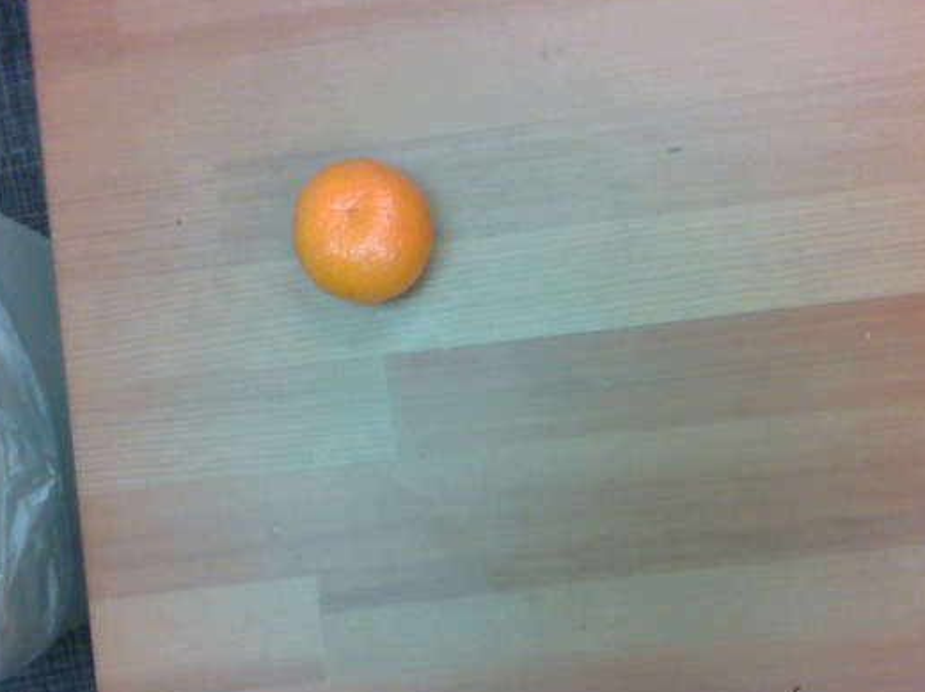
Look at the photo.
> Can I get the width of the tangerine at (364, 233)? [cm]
5.1 centimetres
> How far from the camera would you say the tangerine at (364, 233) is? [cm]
39.0 centimetres
